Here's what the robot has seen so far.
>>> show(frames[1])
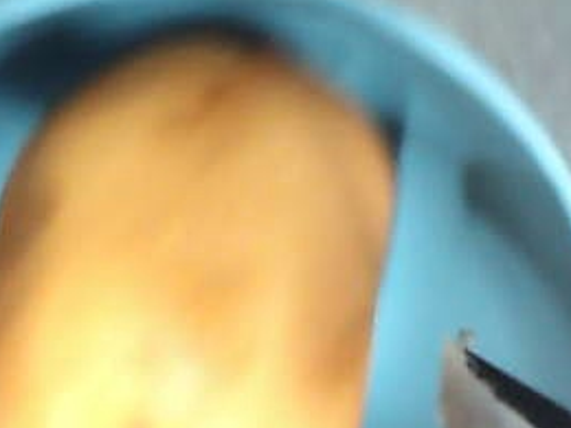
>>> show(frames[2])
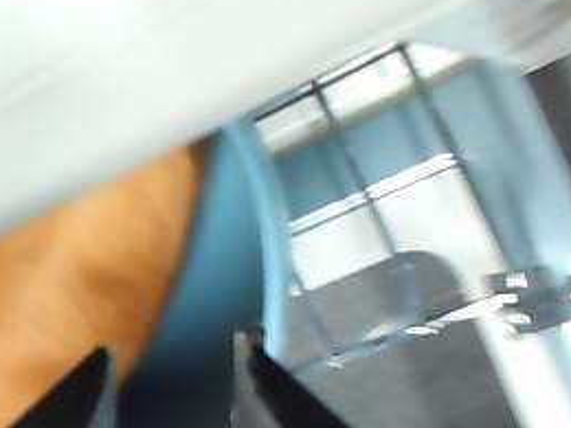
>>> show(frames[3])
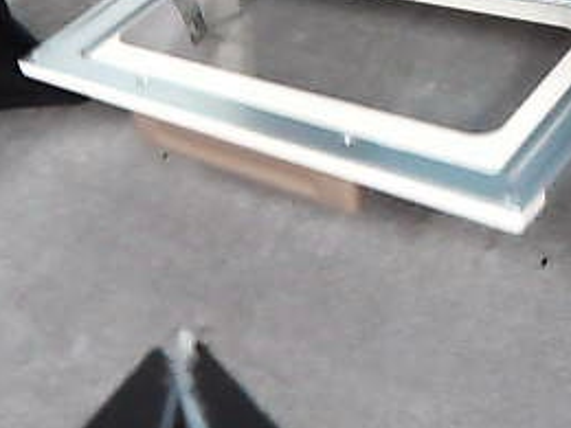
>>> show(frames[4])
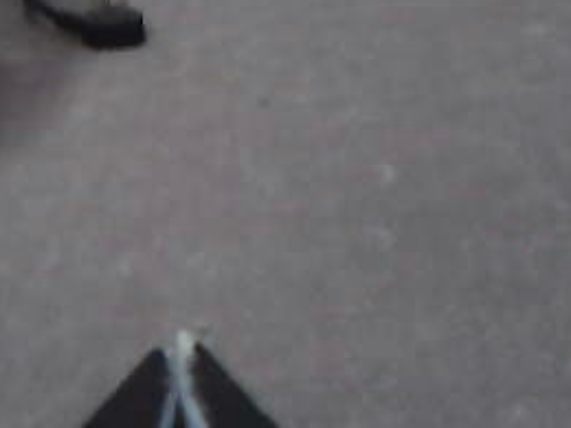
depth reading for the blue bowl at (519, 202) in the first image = 0.15 m.
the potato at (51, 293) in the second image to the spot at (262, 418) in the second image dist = 0.07 m.
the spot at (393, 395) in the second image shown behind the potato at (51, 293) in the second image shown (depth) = 0.14 m.
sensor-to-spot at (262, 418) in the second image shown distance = 0.12 m.
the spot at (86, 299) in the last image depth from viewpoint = 0.36 m.
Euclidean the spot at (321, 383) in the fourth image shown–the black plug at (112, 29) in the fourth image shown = 0.31 m.
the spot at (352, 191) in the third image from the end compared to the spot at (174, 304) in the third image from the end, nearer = The spot at (174, 304) in the third image from the end.
